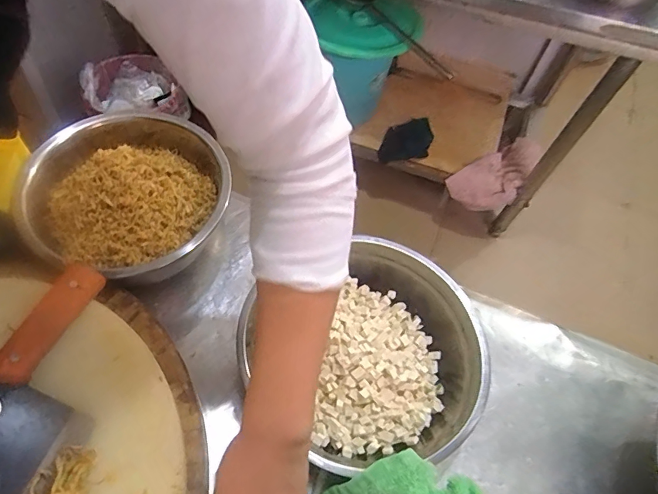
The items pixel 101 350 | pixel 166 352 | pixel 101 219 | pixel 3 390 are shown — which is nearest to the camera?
pixel 3 390

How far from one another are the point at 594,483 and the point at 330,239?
390mm

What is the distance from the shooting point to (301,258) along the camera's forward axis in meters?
0.302

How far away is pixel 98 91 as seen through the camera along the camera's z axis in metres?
1.390

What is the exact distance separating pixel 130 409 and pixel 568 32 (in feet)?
3.780

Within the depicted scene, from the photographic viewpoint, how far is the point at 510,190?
1.498 meters

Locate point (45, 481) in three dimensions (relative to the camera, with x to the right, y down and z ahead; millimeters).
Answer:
(-206, 170, 308)

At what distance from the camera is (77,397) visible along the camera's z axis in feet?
1.126

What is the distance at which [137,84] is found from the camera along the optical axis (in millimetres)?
1410

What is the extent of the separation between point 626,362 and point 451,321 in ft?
0.715

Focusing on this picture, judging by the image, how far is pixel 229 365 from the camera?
0.494 metres

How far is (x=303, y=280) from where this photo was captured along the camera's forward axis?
306mm

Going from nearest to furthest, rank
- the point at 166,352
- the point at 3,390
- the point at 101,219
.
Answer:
the point at 3,390
the point at 166,352
the point at 101,219

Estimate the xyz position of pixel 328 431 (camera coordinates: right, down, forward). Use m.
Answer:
(-0.003, 0.178, 0.442)

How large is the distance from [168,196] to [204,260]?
98 mm

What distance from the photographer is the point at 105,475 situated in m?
0.321

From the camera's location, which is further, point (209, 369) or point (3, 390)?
point (209, 369)

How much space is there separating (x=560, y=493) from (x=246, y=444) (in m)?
0.327

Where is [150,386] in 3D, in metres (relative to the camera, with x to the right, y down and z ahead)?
(-0.148, 0.116, 0.360)

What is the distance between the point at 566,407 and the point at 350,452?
247mm

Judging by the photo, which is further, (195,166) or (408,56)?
(408,56)

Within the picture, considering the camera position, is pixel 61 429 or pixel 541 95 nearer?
pixel 61 429

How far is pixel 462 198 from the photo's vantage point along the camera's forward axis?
4.873 feet
